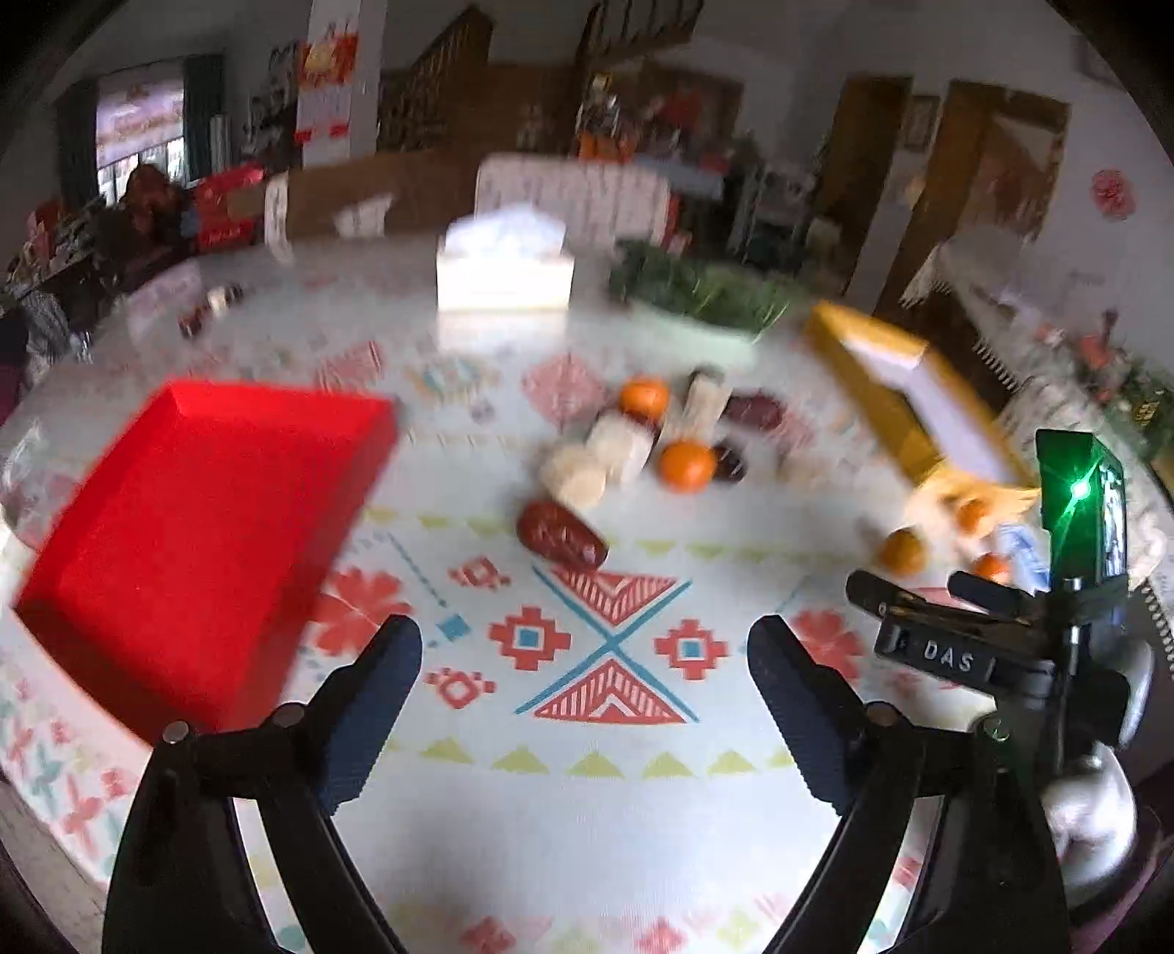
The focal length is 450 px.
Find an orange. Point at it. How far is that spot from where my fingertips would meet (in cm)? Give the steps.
Where the fingertips would meet: pixel (584, 612), depth ~ 13.1 cm
Orange: pixel (687, 465), depth ~ 26.1 cm
Forward = object depth - fingertip depth = 26.1 - 13.1 = 13.0 cm
Right of the fingertips ~ 6.0 cm
Down from the fingertips ~ -5.2 cm
Distance = sqrt(forward**2 + right**2 + down**2) = sqrt(13.0**2 + 6.0**2 + (-5.2)**2) = 15.2 cm
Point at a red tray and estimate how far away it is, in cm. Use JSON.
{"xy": [266, 508], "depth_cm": 21.8}
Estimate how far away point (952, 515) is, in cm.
30.9
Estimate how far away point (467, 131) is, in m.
2.643
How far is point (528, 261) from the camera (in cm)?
40.2
